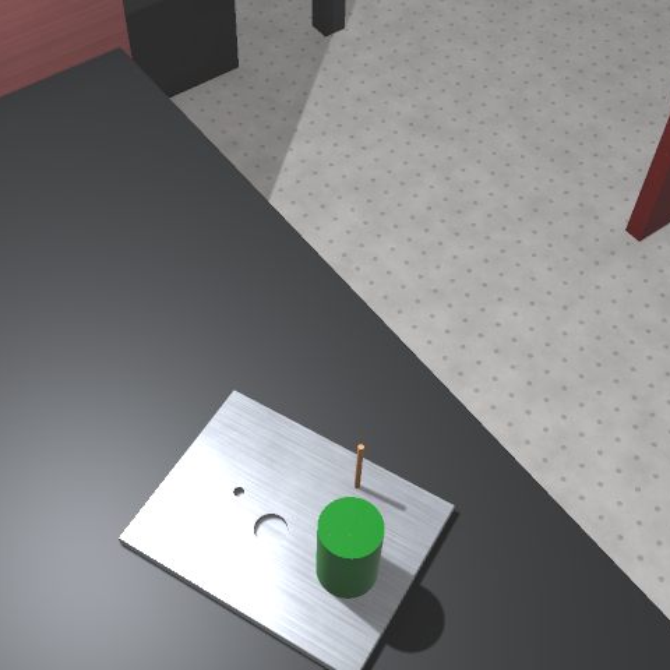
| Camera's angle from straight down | 37° |
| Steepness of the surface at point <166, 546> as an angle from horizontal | 0° |
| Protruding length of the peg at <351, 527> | 7 centimetres |
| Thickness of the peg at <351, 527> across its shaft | 4 centimetres |
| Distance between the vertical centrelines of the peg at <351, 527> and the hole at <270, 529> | 6 centimetres |
